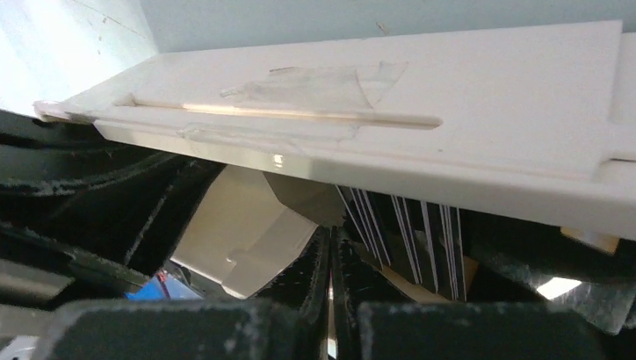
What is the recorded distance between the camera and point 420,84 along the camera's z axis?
8.3cm

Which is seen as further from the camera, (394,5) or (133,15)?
(133,15)

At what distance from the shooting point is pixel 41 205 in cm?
11.6

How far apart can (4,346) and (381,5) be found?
0.525 ft

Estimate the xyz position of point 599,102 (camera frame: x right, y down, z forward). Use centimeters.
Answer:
(4.6, -1.3, 6.0)

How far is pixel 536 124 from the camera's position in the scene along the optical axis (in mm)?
60

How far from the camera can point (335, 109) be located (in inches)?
3.34

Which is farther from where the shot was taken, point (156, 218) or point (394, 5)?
point (156, 218)

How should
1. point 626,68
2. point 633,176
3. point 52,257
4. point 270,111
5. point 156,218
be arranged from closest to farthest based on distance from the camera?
point 633,176 < point 626,68 < point 270,111 < point 52,257 < point 156,218

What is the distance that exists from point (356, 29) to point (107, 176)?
95 mm

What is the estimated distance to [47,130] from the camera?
133 millimetres

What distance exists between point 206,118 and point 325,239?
0.053 m

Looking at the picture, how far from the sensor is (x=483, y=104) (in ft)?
0.227

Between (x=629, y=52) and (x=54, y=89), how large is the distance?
14.90 inches

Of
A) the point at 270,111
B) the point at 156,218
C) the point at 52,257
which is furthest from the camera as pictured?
the point at 156,218

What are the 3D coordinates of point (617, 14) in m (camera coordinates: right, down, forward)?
(0.065, -0.036, 0.080)

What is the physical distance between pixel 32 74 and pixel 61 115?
0.244m

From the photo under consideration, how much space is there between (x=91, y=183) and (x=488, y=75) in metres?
0.118

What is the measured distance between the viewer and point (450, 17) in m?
0.101

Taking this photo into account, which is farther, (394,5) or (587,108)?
(394,5)

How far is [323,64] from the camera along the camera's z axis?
0.112 metres

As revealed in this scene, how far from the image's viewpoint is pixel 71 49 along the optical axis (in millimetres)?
250

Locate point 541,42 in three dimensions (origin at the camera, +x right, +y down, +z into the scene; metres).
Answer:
(0.050, -0.031, 0.082)
